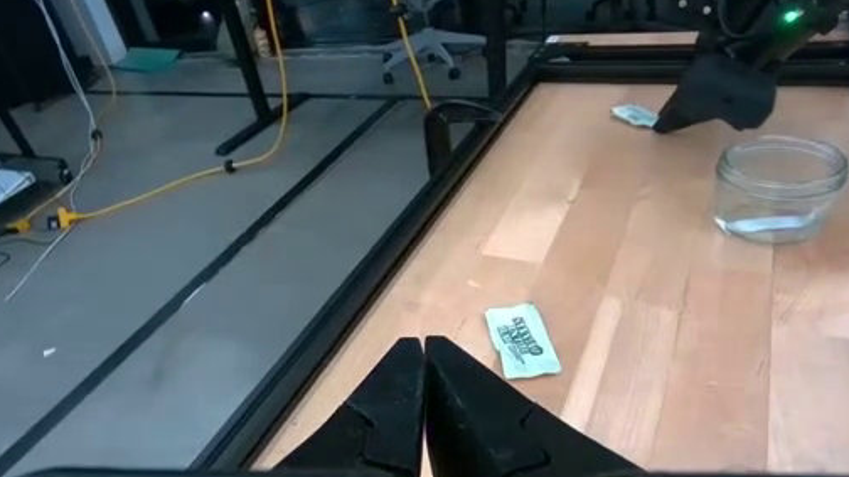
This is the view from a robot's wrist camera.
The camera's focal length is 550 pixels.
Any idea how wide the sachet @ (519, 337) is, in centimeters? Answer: 3.4
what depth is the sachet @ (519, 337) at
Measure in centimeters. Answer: 34.3
